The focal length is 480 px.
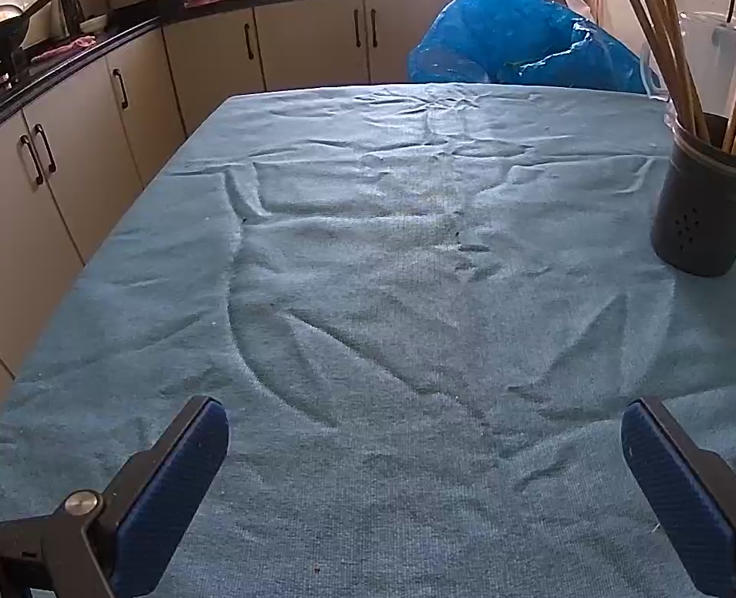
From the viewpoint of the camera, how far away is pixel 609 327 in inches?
10.36

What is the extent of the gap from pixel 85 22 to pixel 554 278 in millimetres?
1863

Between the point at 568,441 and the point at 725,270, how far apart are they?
0.20m

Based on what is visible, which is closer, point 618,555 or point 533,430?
point 618,555

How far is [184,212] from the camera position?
0.40m

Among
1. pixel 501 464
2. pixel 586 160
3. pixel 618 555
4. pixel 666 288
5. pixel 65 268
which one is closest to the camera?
pixel 618 555

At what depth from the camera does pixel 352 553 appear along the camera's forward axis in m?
0.18

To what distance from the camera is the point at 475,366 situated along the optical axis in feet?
0.84

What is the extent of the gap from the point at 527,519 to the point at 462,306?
140 millimetres

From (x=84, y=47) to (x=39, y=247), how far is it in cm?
60.8

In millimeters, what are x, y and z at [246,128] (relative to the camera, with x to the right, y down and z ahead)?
(-150, -200, 530)

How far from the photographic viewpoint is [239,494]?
209mm

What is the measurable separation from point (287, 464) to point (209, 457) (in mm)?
122

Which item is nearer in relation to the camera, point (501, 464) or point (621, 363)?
point (501, 464)

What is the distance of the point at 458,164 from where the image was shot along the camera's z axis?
42.2cm

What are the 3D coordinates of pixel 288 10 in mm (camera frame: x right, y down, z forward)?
(-288, -930, 1330)

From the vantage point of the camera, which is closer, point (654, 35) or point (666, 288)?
point (654, 35)

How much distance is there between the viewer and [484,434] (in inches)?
8.82

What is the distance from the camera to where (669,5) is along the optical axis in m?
0.20

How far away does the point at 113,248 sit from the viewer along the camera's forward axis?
1.206 feet

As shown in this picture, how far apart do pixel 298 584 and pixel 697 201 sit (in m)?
0.32

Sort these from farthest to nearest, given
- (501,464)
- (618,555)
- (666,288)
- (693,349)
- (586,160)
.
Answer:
(586,160) → (666,288) → (693,349) → (501,464) → (618,555)

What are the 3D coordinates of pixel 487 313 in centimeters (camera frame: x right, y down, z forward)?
(7.3, 0.9, 28.5)
